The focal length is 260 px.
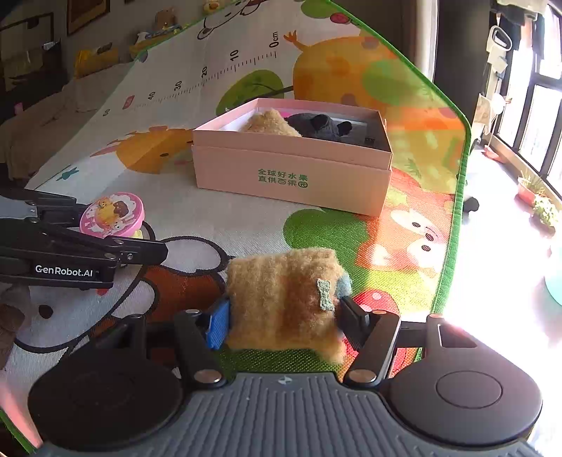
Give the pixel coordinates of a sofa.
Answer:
(53, 116)

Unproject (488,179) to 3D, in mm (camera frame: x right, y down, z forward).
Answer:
(1760, -486, 1743)

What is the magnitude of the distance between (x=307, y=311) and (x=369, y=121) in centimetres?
33.8

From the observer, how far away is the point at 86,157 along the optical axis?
0.366 m

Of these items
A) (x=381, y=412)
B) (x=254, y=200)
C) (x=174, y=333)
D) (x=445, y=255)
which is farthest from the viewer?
(x=254, y=200)

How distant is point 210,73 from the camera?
54.3 cm

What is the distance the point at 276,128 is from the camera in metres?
0.259

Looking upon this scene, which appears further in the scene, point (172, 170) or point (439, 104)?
point (439, 104)

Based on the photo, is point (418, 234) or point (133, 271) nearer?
point (133, 271)

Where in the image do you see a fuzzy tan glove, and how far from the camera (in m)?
[282,298], 0.126 m

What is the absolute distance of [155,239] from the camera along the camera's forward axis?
216 mm

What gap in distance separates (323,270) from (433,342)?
0.068 m

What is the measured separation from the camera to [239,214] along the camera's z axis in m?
0.249

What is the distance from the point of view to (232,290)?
0.132 meters

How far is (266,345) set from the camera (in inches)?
4.74

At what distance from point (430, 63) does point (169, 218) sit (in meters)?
0.788

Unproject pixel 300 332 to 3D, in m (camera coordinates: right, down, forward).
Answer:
(0.007, 0.045, 0.116)

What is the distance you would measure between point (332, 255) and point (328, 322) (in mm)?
38

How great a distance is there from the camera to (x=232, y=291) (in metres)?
0.131
